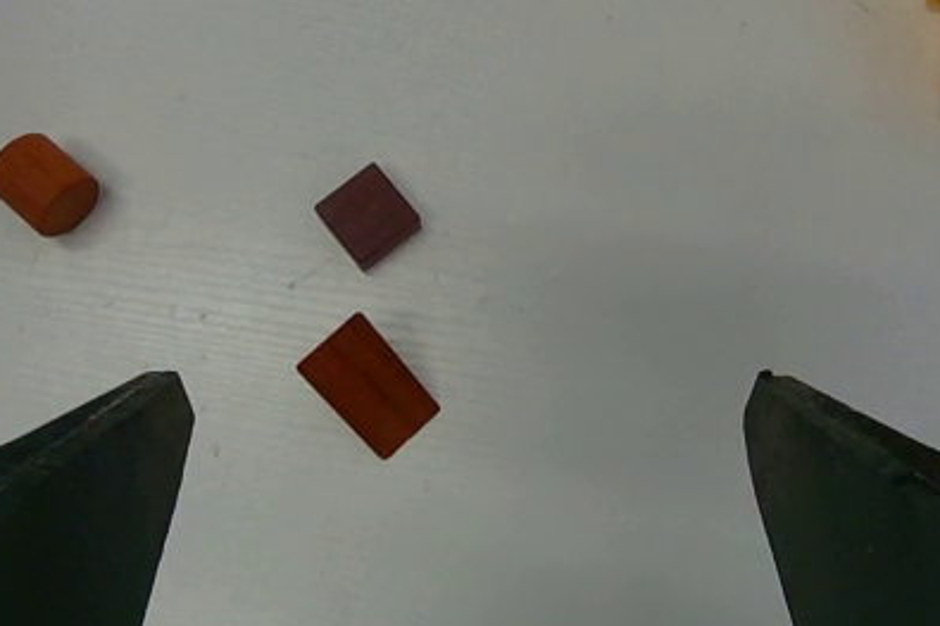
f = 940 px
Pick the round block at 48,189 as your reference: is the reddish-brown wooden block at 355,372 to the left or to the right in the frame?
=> right
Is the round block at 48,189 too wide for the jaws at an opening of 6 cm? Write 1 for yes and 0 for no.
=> 0
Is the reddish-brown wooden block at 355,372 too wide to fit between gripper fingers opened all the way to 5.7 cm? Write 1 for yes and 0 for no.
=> 0
